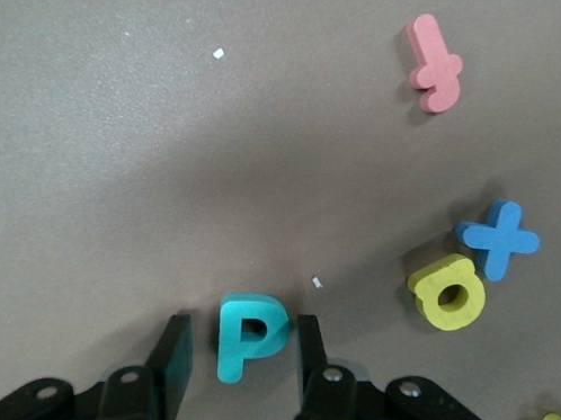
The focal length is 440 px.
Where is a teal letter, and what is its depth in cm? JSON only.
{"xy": [247, 334], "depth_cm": 15.9}
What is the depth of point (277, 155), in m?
0.156
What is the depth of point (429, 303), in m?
0.161
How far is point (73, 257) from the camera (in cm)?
15.5
